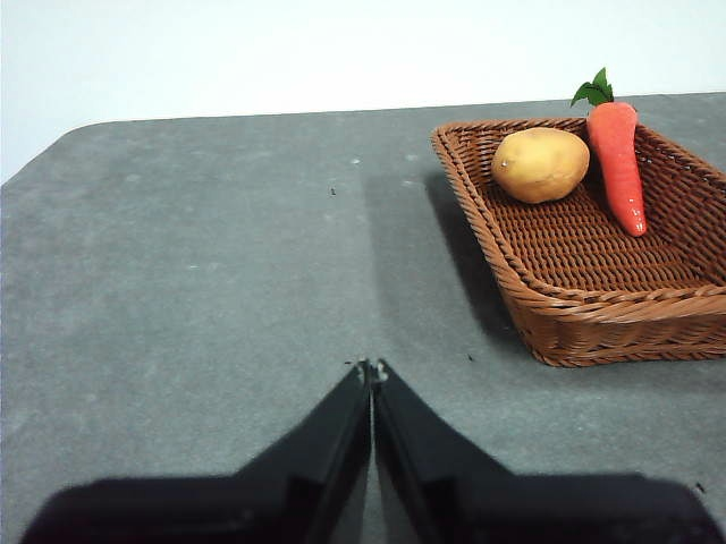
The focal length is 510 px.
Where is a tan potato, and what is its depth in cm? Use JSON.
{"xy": [540, 163], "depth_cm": 40.6}
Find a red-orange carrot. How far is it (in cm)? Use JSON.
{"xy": [614, 119], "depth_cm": 44.2}
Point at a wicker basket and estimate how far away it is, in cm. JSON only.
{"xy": [593, 294], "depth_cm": 24.4}
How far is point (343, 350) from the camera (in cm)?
31.0
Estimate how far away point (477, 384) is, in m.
0.286
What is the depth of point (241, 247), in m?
0.414
